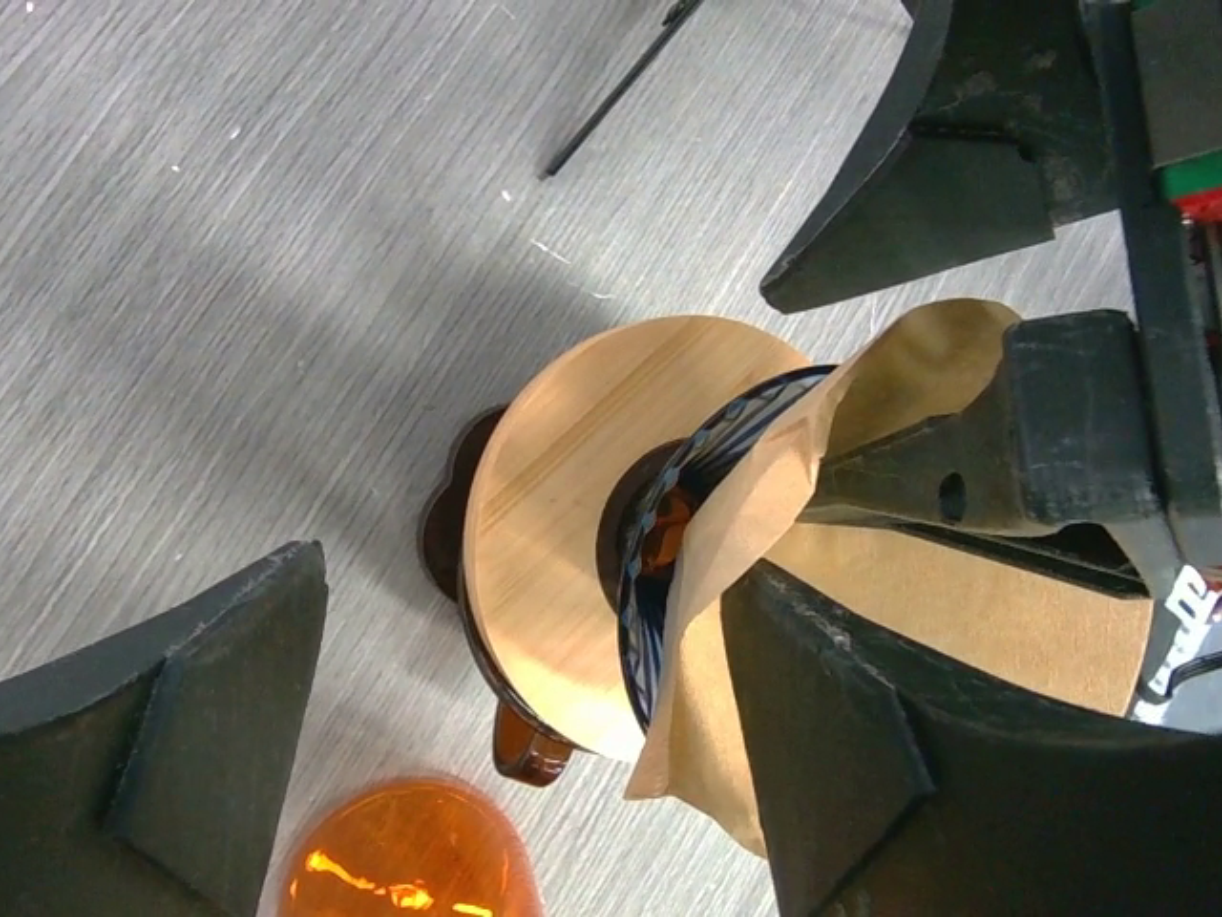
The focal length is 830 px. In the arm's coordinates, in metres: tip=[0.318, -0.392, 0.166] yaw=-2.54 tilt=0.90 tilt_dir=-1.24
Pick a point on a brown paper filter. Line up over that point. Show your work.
Brown paper filter: at (1049, 635)
Spot straight below the gripper: (393, 507)
Offset right in the image ~ 0.117 m
Offset up in the image ~ -0.021 m
Image right, in the arm's axes = (cos(yaw), sin(yaw)) = (cos(-2.54), sin(-2.54)) = (-0.824, -0.566)
Image up, in the arm's axes = (-sin(yaw), cos(yaw)) = (0.566, -0.824)
Move = offset right * image right + offset up * image up = 0.117 * (-0.824, -0.566) + (-0.021) * (0.566, -0.824) = (-0.108, -0.049) m
New position = tip + move = (0.318, -0.392) + (-0.108, -0.049) = (0.210, -0.441) m
Length of the move = sqrt((-0.108)**2 + (-0.049)**2) = 0.119 m
Already lined up (within 0.02 m)? 0.119 >= 0.02, so no
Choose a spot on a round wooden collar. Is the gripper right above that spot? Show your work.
Round wooden collar: at (627, 392)
Spot straight below the gripper: (393, 507)
Offset right in the image ~ 0.044 m
Offset up in the image ~ 0.034 m
Image right, in the arm's axes = (cos(yaw), sin(yaw)) = (cos(-2.54), sin(-2.54)) = (-0.824, -0.566)
Image up, in the arm's axes = (-sin(yaw), cos(yaw)) = (0.566, -0.824)
Move = offset right * image right + offset up * image up = 0.044 * (-0.824, -0.566) + 0.034 * (0.566, -0.824) = (-0.017, -0.053) m
New position = tip + move = (0.318, -0.392) + (-0.017, -0.053) = (0.301, -0.445) m
Length of the move = sqrt((-0.017)**2 + (-0.053)**2) = 0.056 m
Lined up (within 0.02 m)? 0.056 >= 0.02, so no
